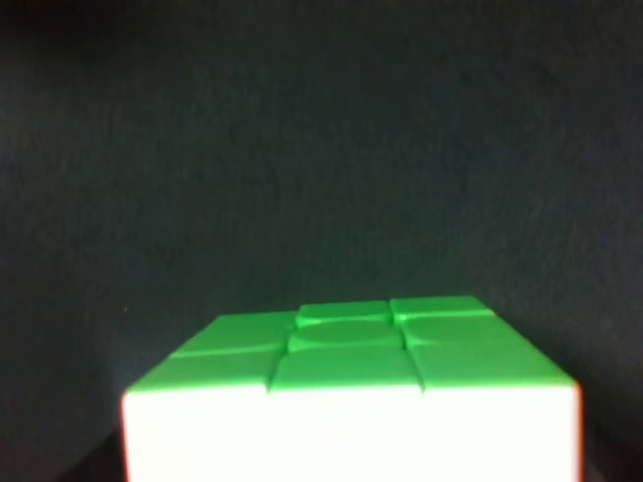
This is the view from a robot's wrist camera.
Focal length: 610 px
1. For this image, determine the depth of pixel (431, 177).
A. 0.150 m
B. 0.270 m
A
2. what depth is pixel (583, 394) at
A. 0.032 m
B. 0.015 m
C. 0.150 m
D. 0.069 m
C
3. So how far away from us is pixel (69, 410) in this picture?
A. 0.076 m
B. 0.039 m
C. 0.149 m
C
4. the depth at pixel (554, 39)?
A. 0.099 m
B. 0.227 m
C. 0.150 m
C
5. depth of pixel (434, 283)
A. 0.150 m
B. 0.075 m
A
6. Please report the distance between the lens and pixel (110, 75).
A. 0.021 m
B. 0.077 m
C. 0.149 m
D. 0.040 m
C
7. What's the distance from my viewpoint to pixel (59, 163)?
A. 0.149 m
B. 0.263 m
A
